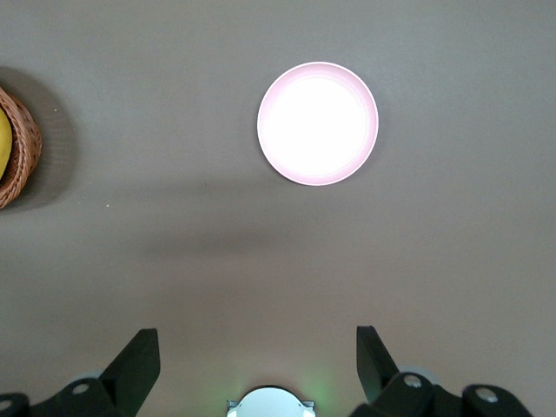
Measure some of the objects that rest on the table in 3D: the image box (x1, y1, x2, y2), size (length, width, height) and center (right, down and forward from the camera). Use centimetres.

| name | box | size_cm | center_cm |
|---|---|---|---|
| pink plate | [257, 62, 379, 186] | [19.2, 19.0, 1.9] | [6.5, -13.8, 56.1] |

